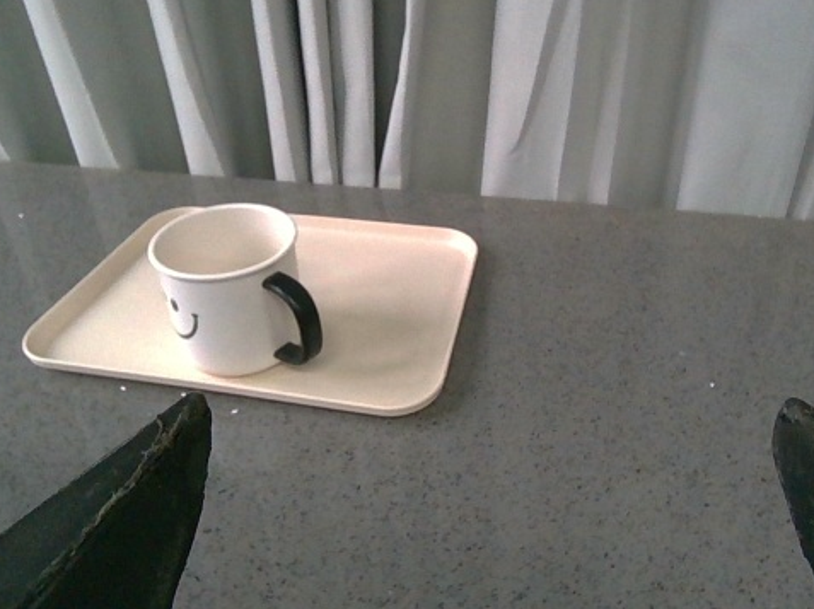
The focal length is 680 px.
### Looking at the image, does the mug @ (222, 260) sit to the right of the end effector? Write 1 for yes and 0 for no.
0

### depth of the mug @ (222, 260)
49.4 centimeters

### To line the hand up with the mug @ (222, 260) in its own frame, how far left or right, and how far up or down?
16.6 centimeters left / 17.5 centimeters down

